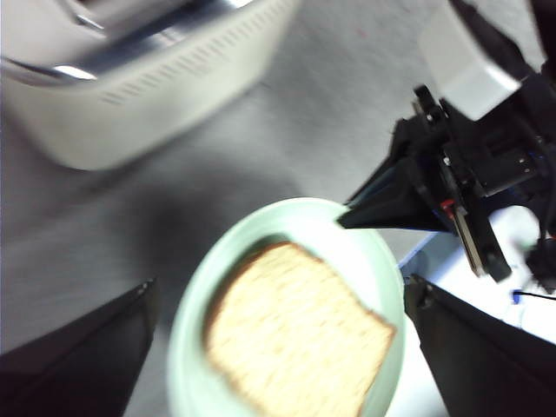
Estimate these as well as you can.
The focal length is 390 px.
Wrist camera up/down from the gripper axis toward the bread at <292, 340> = down
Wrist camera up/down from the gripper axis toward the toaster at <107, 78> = up
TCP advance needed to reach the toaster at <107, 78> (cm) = 13
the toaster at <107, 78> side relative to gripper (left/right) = left
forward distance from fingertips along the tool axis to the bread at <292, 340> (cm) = 11
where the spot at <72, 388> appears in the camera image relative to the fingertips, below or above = below
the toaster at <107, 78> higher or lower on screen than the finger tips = higher
